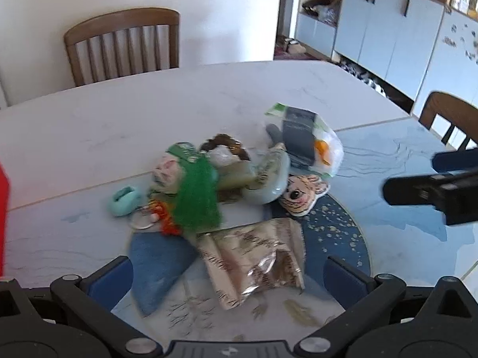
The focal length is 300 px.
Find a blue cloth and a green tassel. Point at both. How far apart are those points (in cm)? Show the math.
Blue cloth: pixel (160, 258), depth ~ 27.1 cm
Green tassel: pixel (195, 212), depth ~ 28.2 cm
Gap across the image ~ 5.5 cm
Depth gap = 28.2 - 27.1 = 1.1 cm
Distance = sqrt(gap across the image**2 + depth gap**2) = sqrt(5.5**2 + 1.1**2) = 5.6 cm
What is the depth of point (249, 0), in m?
1.147
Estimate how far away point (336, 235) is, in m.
0.299
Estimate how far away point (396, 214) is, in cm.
32.3
